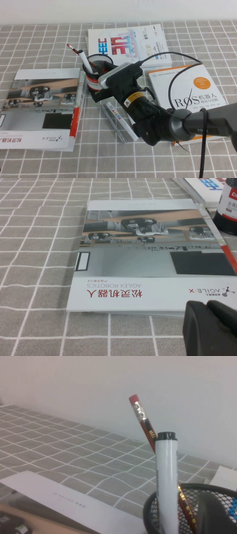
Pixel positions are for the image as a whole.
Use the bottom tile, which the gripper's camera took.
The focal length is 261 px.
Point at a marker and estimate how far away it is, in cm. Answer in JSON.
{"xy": [166, 486], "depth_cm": 17.0}
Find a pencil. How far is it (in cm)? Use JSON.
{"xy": [142, 417], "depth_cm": 19.0}
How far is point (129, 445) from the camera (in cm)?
56.7
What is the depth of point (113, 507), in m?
0.31
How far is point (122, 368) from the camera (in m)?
0.56
